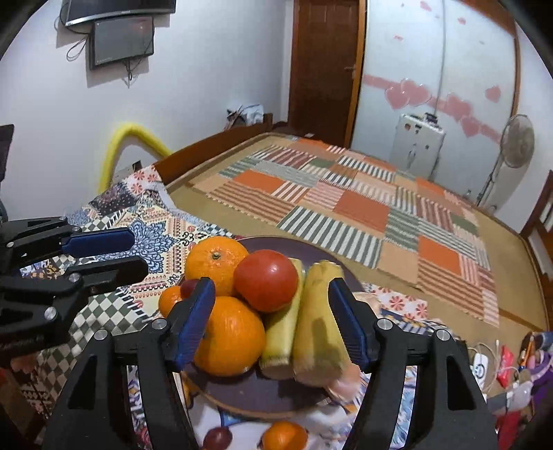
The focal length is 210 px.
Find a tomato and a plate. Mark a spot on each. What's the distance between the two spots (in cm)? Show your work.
Tomato: pixel (265, 277), depth ≈ 15.0 cm
Plate: pixel (250, 394), depth ≈ 13.2 cm
Difference in the image plane ≈ 9.7 cm
Depth difference = 15.0 - 13.2 = 1.8 cm
Straight-line distance = √(difference in the image plane² + depth difference²) = √(9.7² + 1.8²) = 9.9 cm
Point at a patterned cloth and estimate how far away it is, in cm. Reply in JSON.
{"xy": [338, 199], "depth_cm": 71.4}
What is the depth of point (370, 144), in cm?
169.9
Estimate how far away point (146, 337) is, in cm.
6.3
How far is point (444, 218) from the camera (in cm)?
66.8
